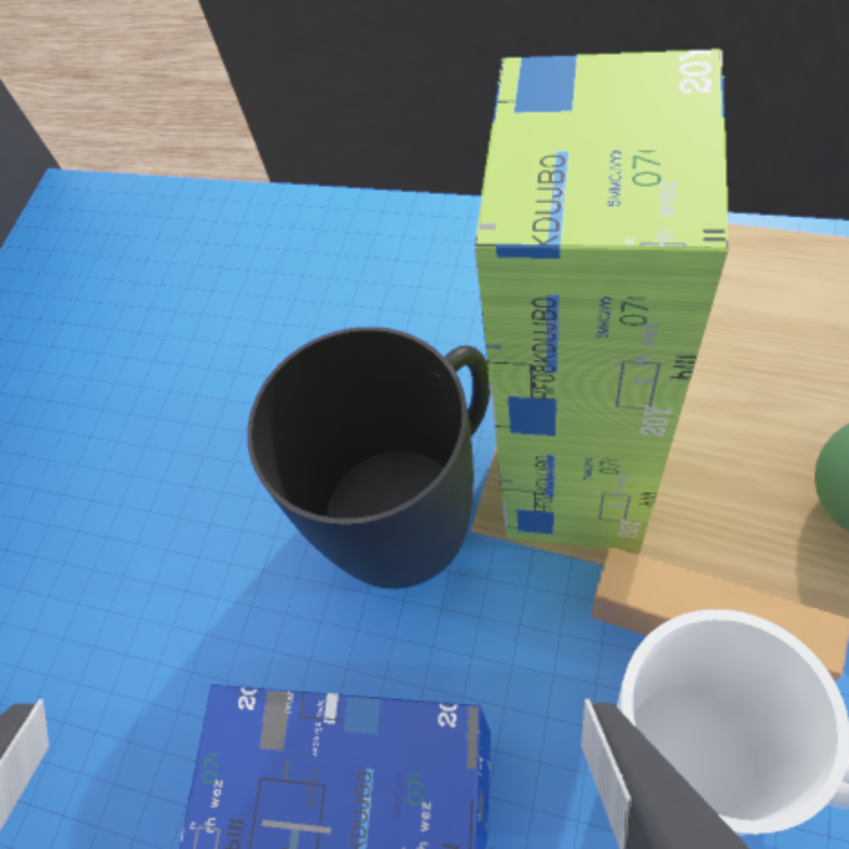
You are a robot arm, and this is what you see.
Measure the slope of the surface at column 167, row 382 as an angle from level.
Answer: 0 degrees
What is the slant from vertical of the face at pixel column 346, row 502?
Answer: 90 degrees
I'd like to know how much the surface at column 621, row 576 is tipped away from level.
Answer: 0 degrees
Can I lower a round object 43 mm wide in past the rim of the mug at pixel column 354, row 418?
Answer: yep
